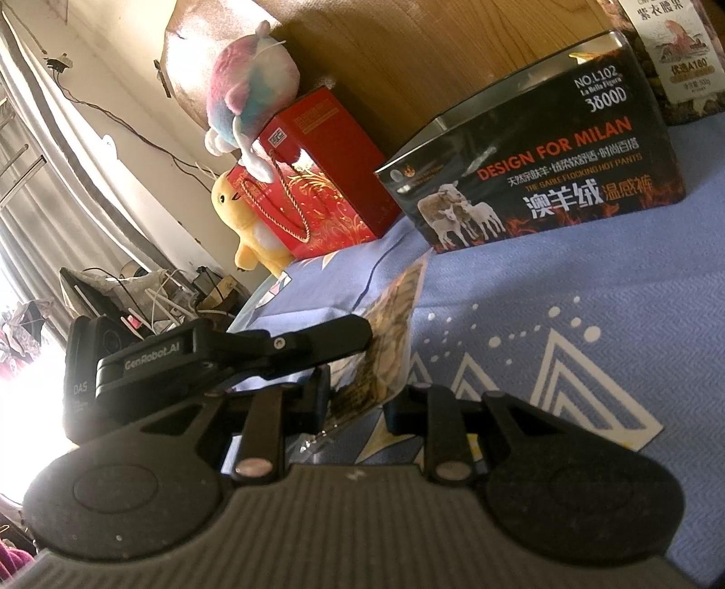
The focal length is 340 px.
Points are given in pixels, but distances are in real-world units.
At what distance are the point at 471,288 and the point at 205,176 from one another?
29.58 inches

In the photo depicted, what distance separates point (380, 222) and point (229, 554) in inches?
15.80

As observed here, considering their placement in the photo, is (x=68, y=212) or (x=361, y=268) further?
(x=68, y=212)

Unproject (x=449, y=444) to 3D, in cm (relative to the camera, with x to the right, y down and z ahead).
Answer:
(2.0, 3.3, 6.5)

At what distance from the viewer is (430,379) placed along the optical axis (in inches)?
6.62

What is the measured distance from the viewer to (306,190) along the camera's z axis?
41.7 cm

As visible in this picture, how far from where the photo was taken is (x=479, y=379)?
0.144 meters

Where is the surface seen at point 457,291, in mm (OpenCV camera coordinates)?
(66, 0, 208)

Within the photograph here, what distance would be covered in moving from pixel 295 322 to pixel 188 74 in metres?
0.555

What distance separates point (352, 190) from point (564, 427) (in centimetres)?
36.8

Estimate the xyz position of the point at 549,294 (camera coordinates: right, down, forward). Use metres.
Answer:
(0.095, 0.002, 0.144)

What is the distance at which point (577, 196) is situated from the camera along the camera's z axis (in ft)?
0.504

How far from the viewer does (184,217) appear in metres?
0.728

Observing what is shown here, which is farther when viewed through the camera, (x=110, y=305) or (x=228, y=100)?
(x=110, y=305)

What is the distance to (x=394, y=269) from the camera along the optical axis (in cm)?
28.8

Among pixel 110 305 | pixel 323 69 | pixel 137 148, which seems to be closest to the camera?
pixel 323 69

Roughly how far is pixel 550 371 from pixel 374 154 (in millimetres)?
372

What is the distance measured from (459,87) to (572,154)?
0.828 feet

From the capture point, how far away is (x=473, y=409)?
0.085 meters

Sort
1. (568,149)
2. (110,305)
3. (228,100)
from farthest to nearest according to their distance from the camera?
(110,305)
(228,100)
(568,149)

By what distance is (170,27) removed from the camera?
1.391 ft

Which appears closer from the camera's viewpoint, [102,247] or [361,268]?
[361,268]

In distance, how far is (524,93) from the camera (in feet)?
0.434
